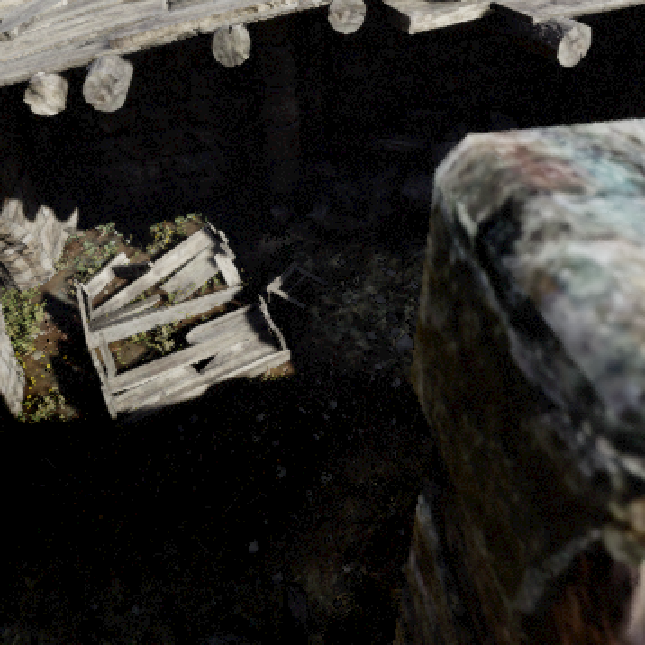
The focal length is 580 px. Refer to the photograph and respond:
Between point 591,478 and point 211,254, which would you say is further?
point 211,254

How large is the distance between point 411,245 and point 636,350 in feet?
28.3

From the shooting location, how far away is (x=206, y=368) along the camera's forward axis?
752cm

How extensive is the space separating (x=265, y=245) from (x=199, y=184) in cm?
181

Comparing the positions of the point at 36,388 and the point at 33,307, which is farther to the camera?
the point at 33,307

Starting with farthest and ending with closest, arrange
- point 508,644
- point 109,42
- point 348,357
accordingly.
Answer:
point 348,357 → point 109,42 → point 508,644

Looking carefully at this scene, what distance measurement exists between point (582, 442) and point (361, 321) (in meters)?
7.75

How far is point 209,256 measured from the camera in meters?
8.73

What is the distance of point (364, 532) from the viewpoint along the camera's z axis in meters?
6.38

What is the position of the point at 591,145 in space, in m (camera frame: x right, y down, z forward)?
(0.20, -0.13, 0.41)

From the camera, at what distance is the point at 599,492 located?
1.04 ft

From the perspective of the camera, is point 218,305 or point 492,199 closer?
point 492,199

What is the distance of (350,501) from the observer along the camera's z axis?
259 inches

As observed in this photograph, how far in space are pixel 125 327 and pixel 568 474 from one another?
26.9 ft

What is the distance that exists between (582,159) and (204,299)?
815cm

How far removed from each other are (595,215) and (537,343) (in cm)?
9

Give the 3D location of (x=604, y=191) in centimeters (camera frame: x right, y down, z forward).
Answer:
(18, -9, 36)

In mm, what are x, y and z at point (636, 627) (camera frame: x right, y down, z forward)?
(160, 151, 327)

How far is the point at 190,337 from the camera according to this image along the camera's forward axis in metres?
7.77

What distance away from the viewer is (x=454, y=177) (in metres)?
0.42

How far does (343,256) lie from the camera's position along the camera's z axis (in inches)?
347

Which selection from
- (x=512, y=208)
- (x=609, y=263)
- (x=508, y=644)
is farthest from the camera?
(x=508, y=644)

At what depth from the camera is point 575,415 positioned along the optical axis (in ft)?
1.03
